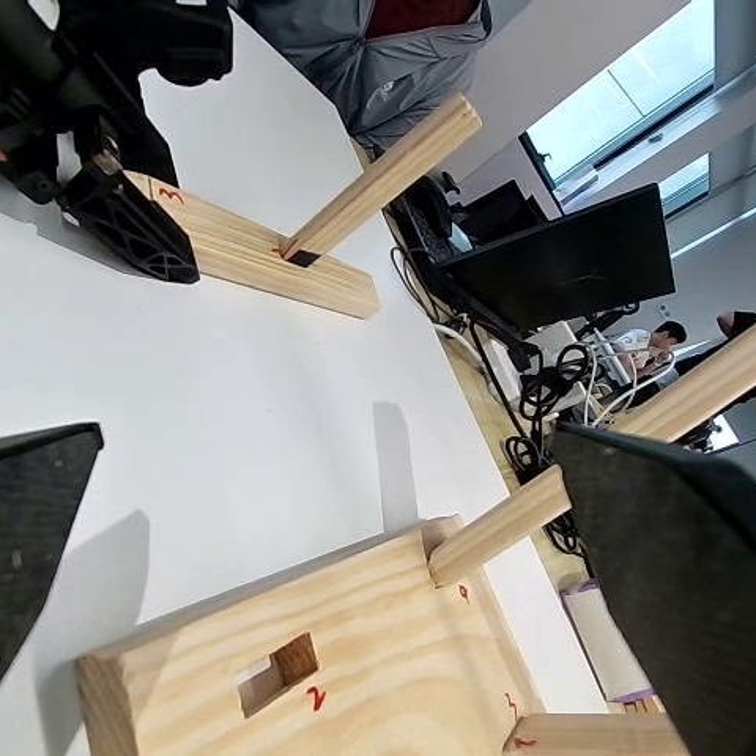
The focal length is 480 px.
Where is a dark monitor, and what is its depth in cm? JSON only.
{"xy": [597, 259], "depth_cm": 62.4}
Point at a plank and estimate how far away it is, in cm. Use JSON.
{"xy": [237, 251], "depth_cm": 26.6}
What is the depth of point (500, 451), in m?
0.550
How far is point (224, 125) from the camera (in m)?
0.371
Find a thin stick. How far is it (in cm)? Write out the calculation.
Pixel: (432, 140)
Endpoints: (367, 169), (392, 199)
Apparent size = √((392 - 367)² + (199 - 169)²) = 39 px
True size ≈ 2.1 cm
Distance from the camera = focal length × true size / apparent size = 480 × 2.1 / 39 = 25.8 cm
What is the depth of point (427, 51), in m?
0.806
